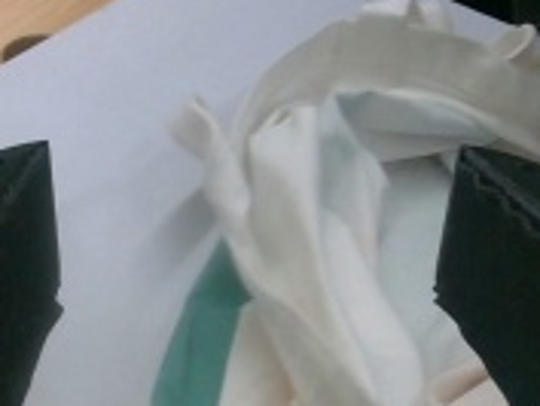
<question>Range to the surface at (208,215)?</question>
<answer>~0.362 m</answer>
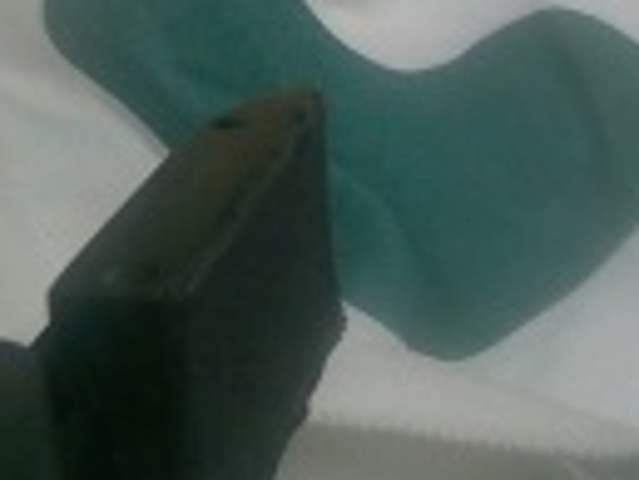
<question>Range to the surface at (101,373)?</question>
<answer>~0.074 m</answer>
